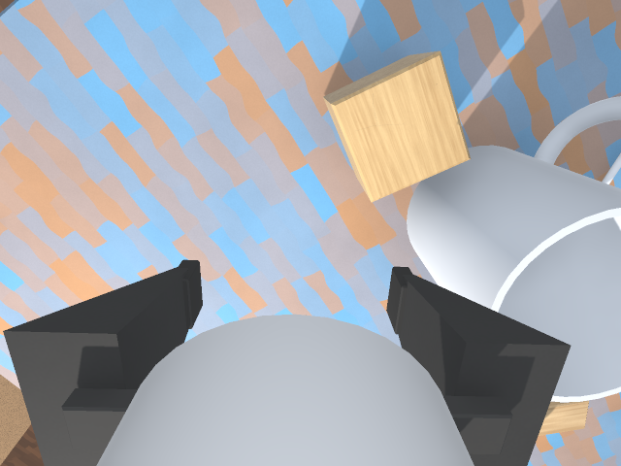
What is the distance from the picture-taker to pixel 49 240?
0.227m

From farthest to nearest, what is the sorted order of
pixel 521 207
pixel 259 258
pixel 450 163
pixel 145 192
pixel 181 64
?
pixel 259 258 > pixel 145 192 > pixel 181 64 > pixel 450 163 > pixel 521 207

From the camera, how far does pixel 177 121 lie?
20.2 cm

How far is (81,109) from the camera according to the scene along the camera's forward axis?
0.198 m

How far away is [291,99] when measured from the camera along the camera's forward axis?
20.0 centimetres

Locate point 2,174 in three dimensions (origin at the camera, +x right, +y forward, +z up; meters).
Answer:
(-0.173, 0.210, 0.033)

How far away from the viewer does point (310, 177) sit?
0.218m

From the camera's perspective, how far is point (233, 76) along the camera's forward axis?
195 mm

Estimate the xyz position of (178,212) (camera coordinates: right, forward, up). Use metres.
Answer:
(-0.079, 0.223, 0.012)

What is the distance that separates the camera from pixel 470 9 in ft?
0.613

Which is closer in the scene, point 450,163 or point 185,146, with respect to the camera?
point 450,163

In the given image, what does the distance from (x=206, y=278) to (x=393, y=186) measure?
13.7 cm

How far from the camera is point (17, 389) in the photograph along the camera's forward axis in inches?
53.86

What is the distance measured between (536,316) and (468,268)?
77 mm

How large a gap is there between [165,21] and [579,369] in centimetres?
25.1

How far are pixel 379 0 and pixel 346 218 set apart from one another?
0.116 meters

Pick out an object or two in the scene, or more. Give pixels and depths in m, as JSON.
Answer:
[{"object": "mug", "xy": [511, 225], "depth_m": 0.138}, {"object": "cube", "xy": [399, 124], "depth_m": 0.160}]

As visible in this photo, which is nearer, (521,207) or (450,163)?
(521,207)
